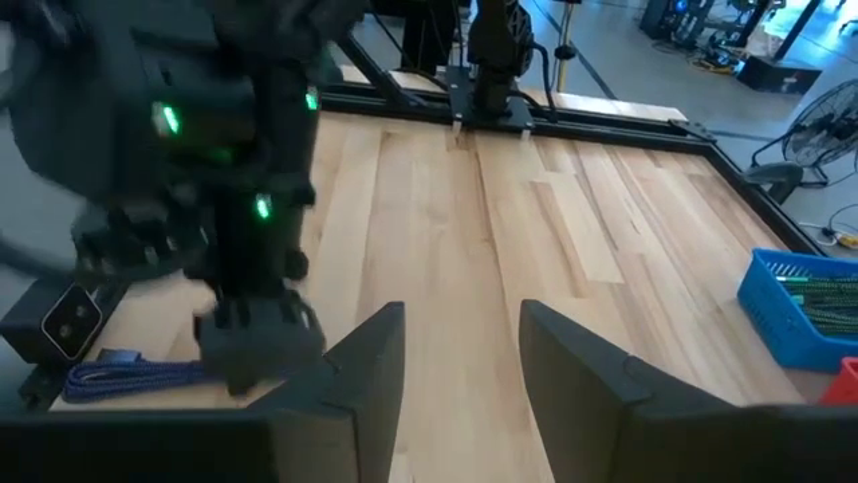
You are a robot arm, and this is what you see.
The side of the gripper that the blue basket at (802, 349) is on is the right.
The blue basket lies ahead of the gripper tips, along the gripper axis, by 22.5 cm.
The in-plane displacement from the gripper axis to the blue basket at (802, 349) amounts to 31.7 cm right and 16.1 cm down.
